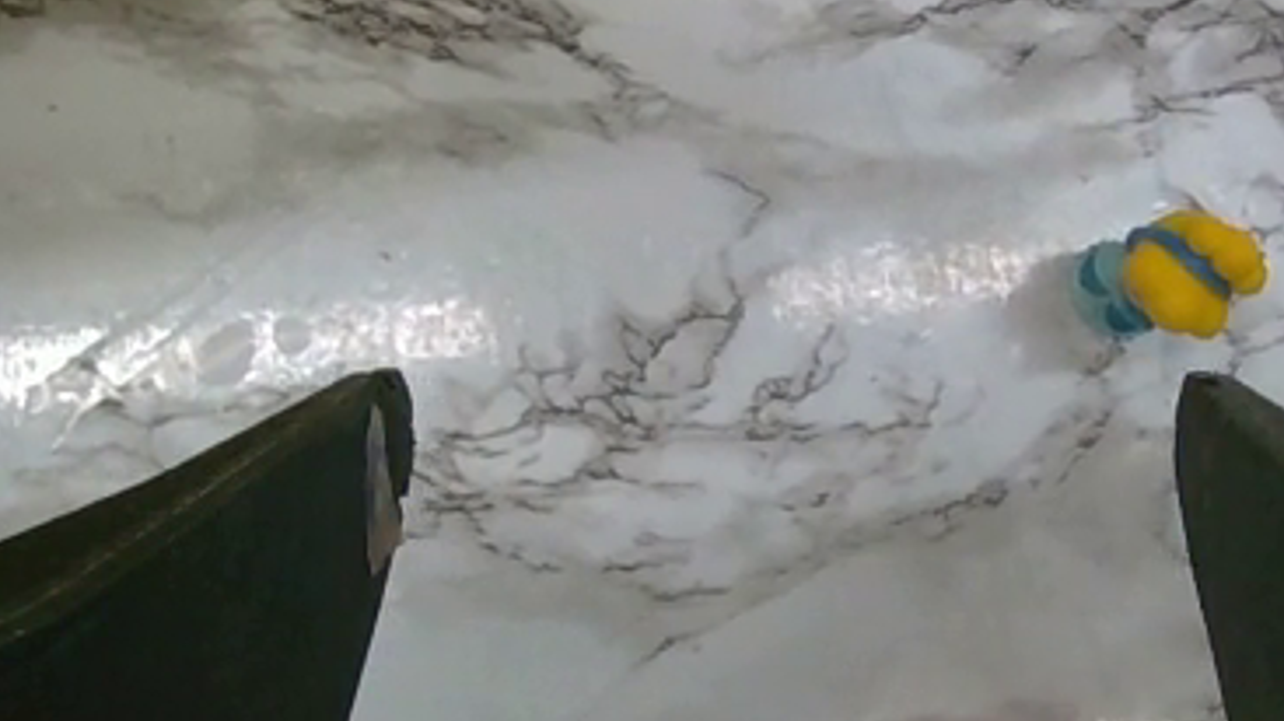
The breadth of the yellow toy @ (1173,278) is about 2.8 cm.
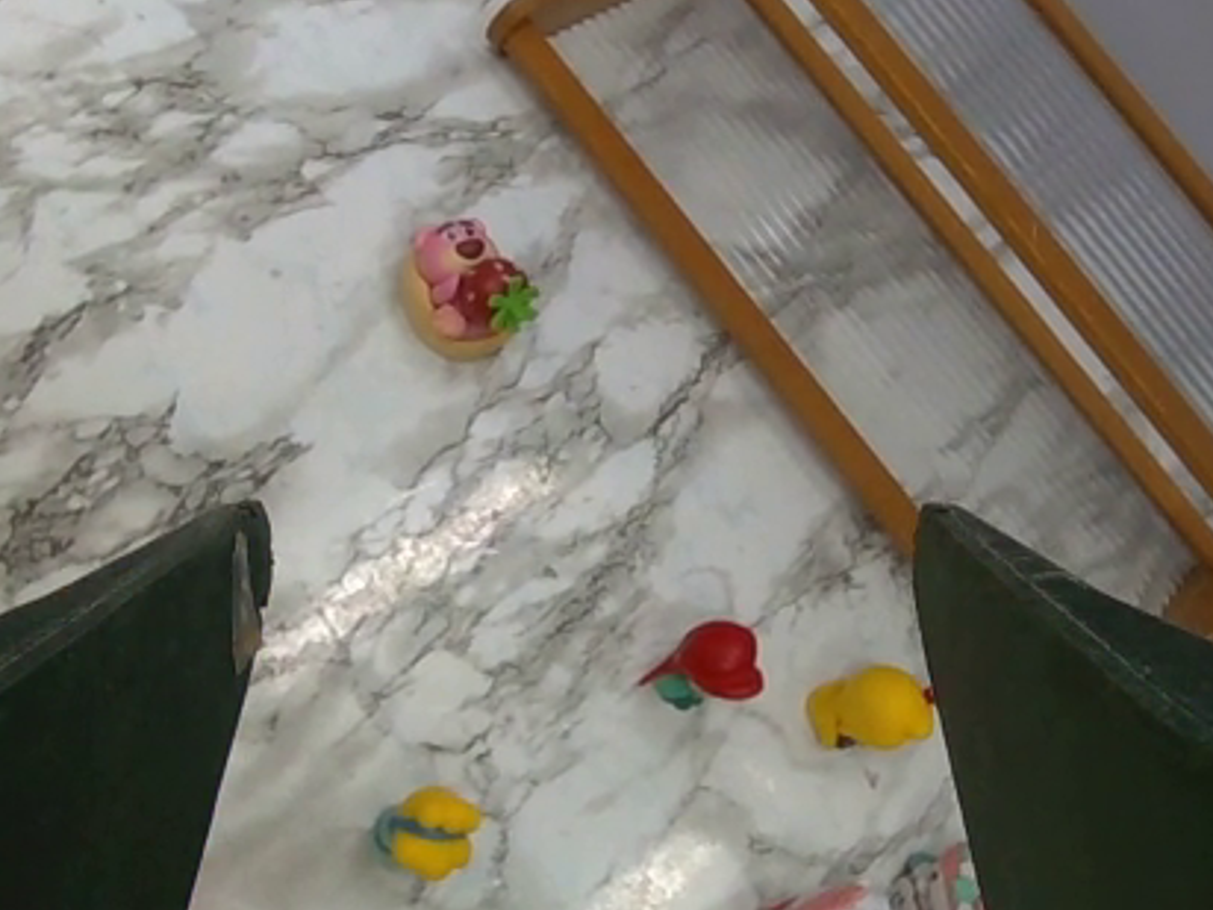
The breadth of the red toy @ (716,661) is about 3.0 cm.
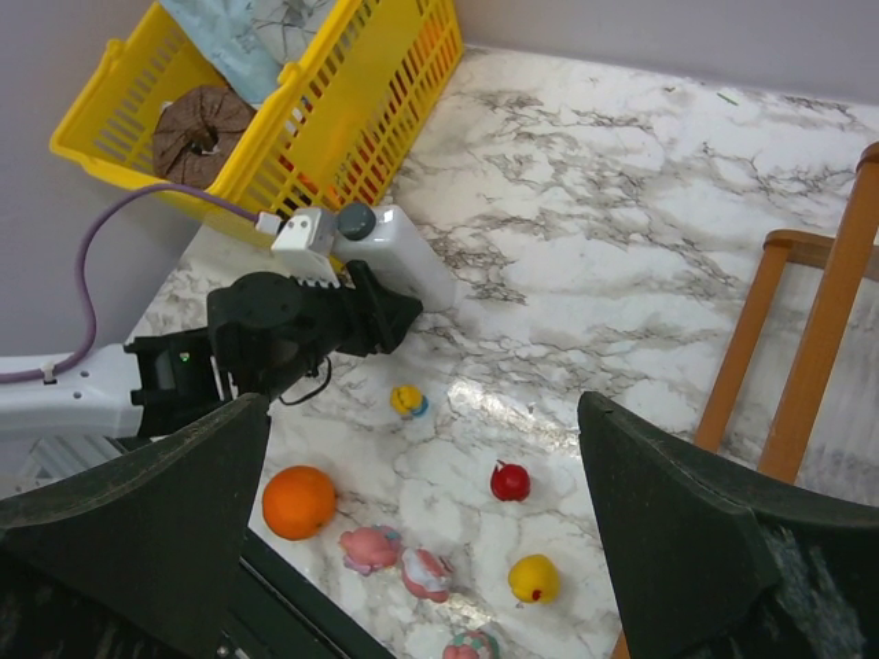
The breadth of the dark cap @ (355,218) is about 3.5 cm.
